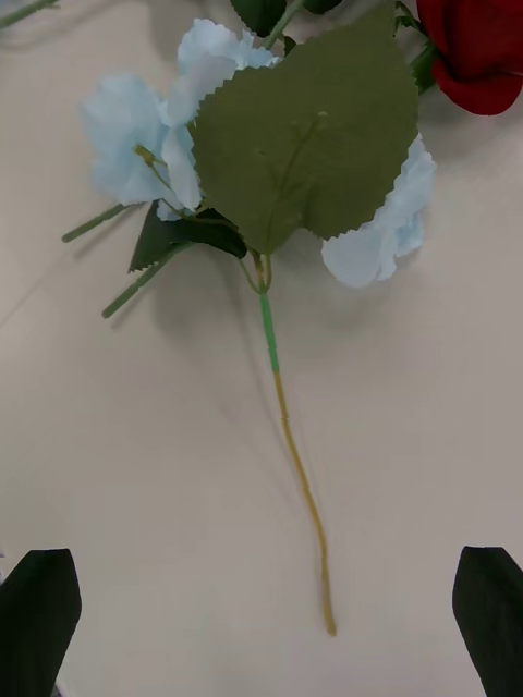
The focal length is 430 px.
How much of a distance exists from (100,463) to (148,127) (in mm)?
219

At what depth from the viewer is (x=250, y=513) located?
26.1 cm

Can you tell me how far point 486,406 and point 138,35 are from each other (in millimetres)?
330

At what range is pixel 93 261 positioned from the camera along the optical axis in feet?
0.994

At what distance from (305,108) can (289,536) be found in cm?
22.2

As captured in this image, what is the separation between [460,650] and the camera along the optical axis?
0.223 m

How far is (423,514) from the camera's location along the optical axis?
230 mm

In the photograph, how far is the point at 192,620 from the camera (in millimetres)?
272

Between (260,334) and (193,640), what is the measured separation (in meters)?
0.201

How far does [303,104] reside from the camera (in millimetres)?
138

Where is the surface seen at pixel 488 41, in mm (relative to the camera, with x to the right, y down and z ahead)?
(106, -140, 192)

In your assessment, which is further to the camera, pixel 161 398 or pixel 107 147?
pixel 161 398

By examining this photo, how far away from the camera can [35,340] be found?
318mm

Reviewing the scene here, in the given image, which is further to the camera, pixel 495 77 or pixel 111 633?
pixel 111 633

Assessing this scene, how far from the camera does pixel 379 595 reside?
23.6cm

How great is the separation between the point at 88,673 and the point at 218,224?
1.041ft

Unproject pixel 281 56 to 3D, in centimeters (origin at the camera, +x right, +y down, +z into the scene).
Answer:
(1.6, -17.9, 25.8)

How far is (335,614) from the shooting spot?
9.59 inches

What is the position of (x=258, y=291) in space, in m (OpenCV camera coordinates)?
(0.002, -0.035, 0.254)

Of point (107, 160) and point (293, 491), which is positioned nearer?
point (107, 160)

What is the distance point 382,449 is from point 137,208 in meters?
0.222
